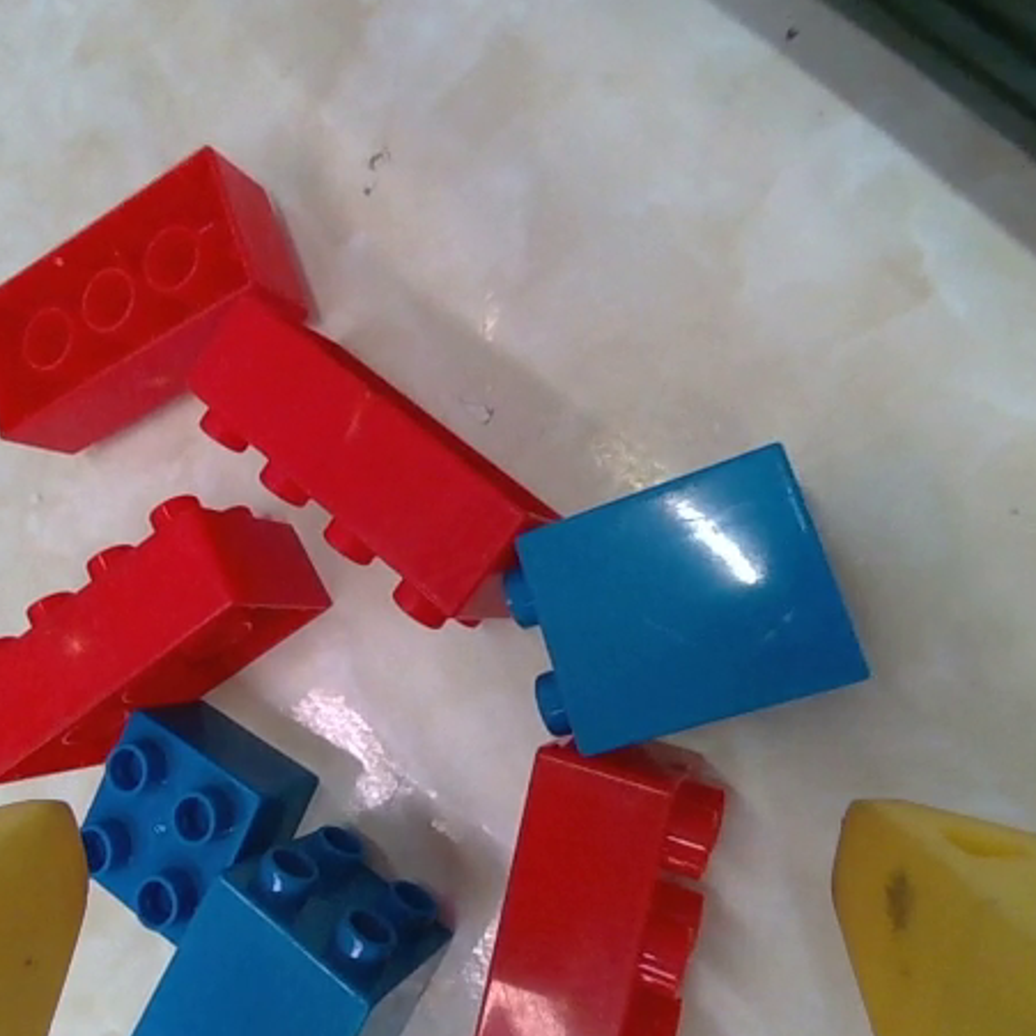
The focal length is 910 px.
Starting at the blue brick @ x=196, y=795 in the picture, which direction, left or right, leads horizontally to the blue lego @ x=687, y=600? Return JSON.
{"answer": "right"}

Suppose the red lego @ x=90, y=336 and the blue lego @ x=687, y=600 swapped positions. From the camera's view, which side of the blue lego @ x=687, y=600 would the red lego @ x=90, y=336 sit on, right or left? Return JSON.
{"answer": "right"}

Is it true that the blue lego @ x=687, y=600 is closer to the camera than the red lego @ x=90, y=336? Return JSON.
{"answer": "yes"}

